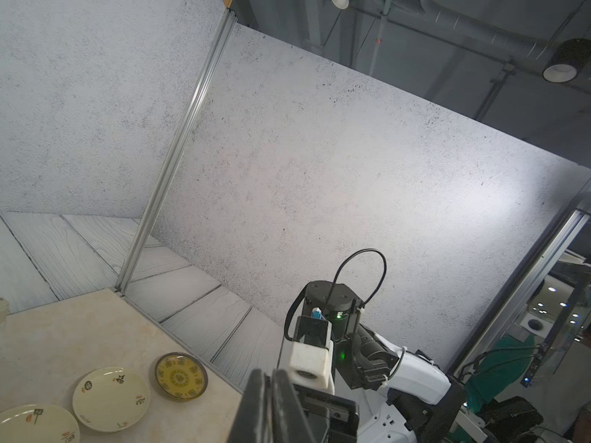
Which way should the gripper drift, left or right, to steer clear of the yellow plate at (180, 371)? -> Right
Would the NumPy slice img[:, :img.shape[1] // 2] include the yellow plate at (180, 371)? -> Yes
